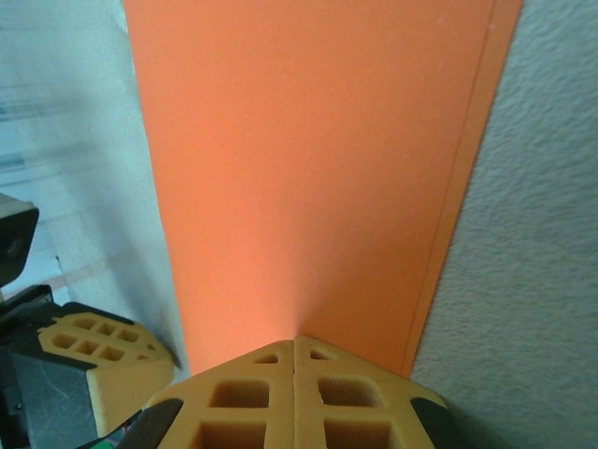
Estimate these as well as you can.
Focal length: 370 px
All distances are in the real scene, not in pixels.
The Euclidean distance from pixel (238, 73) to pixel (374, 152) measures 4cm.
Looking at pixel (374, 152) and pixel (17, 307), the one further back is pixel (17, 307).
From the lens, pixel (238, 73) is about 7cm away.
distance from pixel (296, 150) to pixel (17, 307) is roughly 21cm
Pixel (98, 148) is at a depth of 18cm.
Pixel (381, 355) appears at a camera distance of 7cm.
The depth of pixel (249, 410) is 6cm.
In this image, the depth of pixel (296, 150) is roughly 7cm.
